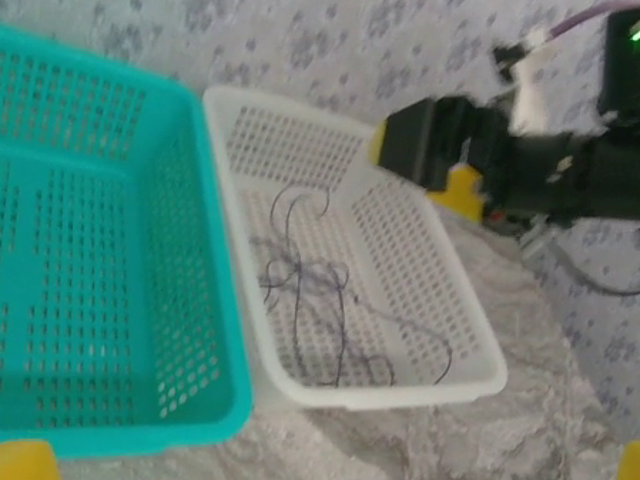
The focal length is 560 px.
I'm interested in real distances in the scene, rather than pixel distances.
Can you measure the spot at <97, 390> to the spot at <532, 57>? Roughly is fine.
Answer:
Roughly 40 centimetres.
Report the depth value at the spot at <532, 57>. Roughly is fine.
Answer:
That's 39 centimetres.
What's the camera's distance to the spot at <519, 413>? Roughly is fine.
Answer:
About 66 centimetres from the camera.
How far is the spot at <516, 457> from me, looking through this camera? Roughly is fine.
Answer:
The camera is 61 centimetres from the spot at <516, 457>.
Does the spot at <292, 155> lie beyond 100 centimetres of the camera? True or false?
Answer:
false
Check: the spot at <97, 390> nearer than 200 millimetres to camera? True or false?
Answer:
false
